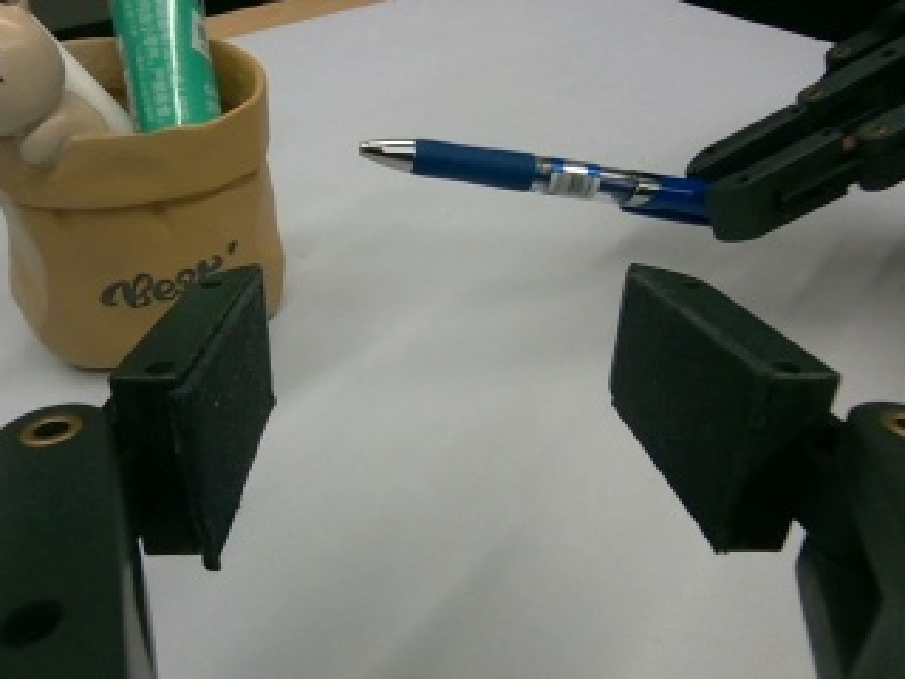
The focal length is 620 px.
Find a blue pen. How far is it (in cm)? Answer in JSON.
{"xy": [649, 193], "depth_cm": 19.8}
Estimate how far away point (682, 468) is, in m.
0.089
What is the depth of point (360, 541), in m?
0.158
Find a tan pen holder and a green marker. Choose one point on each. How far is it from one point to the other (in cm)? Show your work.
Tan pen holder: at (145, 213), depth ≈ 15.7 cm
Green marker: at (145, 35), depth ≈ 16.4 cm
Difference across the image ≈ 5.0 cm
Depth difference = 16.4 - 15.7 = 0.7 cm
Straight-line distance = √(difference across the image² + depth difference²) = √(5.0² + 0.7²) = 5.0 cm
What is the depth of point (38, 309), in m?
0.174
